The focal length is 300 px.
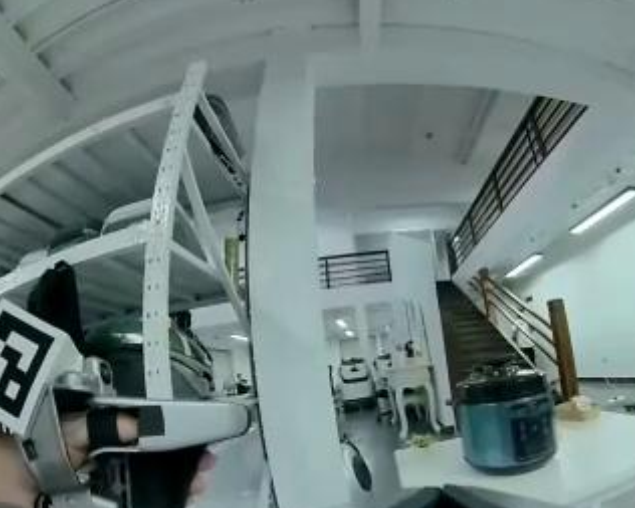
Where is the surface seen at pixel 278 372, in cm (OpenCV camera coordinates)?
(-15.1, 39.4, 102.8)

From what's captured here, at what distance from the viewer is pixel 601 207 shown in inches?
99.54

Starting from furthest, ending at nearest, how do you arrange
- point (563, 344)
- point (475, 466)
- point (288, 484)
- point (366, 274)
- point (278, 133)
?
point (366, 274)
point (563, 344)
point (278, 133)
point (288, 484)
point (475, 466)

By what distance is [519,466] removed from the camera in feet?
1.426

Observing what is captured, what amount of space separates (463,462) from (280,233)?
100.6 centimetres

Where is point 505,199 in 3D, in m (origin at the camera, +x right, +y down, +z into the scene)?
(2.748, -0.978, 4.099)

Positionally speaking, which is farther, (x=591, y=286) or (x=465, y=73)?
(x=591, y=286)

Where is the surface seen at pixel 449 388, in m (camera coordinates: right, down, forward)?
(1.232, 1.306, 2.559)

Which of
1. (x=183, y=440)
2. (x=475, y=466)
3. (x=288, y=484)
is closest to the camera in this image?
(x=183, y=440)

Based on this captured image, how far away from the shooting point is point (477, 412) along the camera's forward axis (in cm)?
54.2

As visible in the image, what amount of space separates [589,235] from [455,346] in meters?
2.997

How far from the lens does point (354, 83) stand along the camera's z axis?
1751mm

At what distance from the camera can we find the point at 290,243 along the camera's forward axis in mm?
1204

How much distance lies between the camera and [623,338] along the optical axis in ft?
8.259

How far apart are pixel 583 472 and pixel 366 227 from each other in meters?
8.122

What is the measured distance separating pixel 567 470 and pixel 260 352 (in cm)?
99.7

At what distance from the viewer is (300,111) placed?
144.5cm

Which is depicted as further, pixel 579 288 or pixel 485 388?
pixel 579 288

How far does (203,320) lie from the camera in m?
7.406

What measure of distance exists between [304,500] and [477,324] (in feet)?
15.165

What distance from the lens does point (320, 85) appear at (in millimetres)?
1786

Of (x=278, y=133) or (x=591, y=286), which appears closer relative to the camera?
(x=278, y=133)

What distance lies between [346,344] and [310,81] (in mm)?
6766
